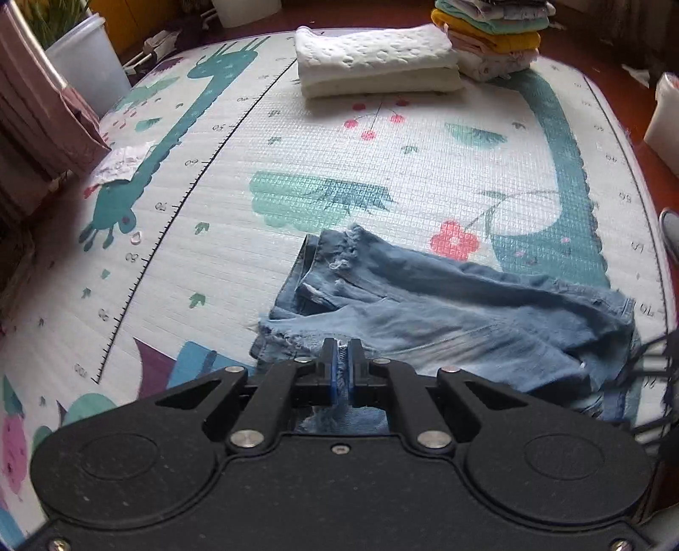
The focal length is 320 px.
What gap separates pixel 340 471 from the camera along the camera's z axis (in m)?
0.052

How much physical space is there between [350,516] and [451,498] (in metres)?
0.018

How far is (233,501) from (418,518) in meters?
0.032

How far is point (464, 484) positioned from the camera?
0.047 m

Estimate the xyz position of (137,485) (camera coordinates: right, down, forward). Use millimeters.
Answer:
(-37, 38, 39)

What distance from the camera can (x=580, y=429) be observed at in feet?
0.169

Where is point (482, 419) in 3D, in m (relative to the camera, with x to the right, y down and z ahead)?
(0.033, 0.033, 0.063)

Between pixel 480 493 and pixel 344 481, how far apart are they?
1.01 inches

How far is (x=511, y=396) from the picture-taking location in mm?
74

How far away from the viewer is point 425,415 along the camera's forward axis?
0.223 ft

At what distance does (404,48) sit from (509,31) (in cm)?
21.0

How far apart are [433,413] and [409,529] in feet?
0.110

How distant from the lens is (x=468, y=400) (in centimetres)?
7.2

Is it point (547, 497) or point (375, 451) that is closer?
point (547, 497)

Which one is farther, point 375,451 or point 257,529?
point 375,451

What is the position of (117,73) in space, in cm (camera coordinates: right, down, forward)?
(-77.6, -70.7, 71.6)

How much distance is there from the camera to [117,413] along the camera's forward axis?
0.056 metres

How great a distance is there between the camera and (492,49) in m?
0.409

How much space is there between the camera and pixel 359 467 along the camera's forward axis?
5.3 centimetres
